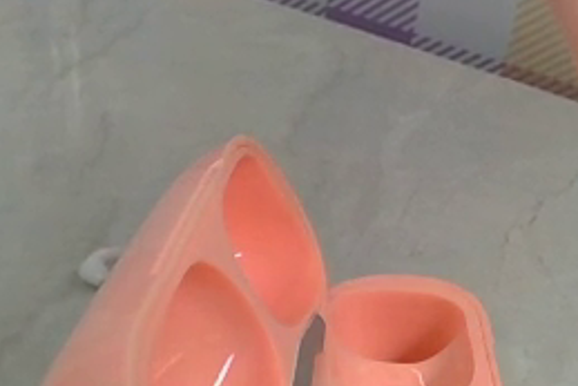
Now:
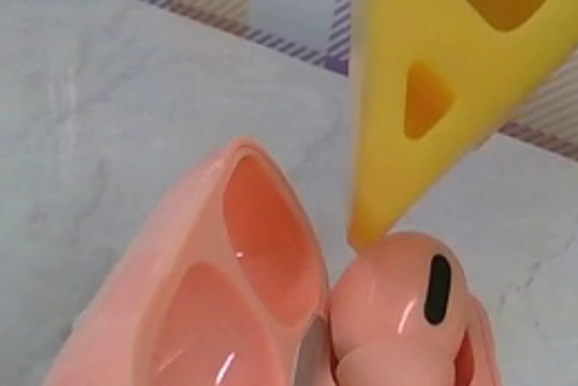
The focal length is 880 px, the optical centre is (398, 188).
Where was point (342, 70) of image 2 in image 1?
[345, 20]
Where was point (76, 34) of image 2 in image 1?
out of view
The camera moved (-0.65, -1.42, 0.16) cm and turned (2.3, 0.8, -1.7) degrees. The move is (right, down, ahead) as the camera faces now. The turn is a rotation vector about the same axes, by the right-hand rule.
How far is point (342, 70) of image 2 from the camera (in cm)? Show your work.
Same point in image 1: (345, 20)
Lens distortion: small
Corrected for the turn = (345, 20) rotated by (-2.3, -0.8, 1.7) degrees = (338, 55)
Shift in y = 55 - 70 = -15 px
Pixels from centre = 55 - 188 = -133 px
Depth = (focal length * move down - pixels from centre * move ahead) / shift = (880 * (-1.42) - (-133) * 0.16) / (-15) = (-1249.6 - (-21.28)) / (-15) = -1228.32 / (-15) = 81.9 cm
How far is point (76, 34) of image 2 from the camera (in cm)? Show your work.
Same point in image 1: out of view, so can't triangulate
Depth by eye ~ 73.1 cm
